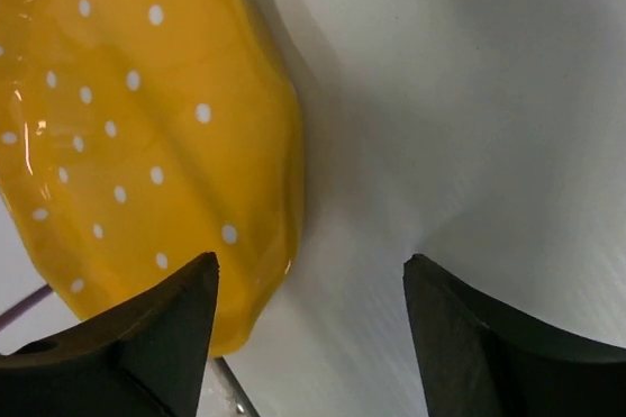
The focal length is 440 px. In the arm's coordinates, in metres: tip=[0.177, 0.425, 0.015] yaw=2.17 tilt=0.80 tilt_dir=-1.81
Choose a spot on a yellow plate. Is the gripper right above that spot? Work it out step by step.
Yellow plate: pixel (139, 106)
Where the gripper would land: (347, 240)
Error right in the image ≈ -0.094 m
Error up in the image ≈ 0.047 m
Image right, in the arm's axes = (cos(yaw), sin(yaw)) = (cos(2.17), sin(2.17)) = (-0.564, 0.826)
Image up, in the arm's axes = (-sin(yaw), cos(yaw)) = (-0.826, -0.564)
Move = error right × image right + error up × image up = -0.094 × (-0.564, 0.826) + 0.047 × (-0.826, -0.564) = (0.014, -0.104) m
New position = tip + move = (0.177, 0.425) + (0.014, -0.104) = (0.191, 0.321) m
Length of the move = √(0.014² + (-0.104)²) = 0.105 m
Lined up (within 0.02 m)? 0.105 ≥ 0.02, so no
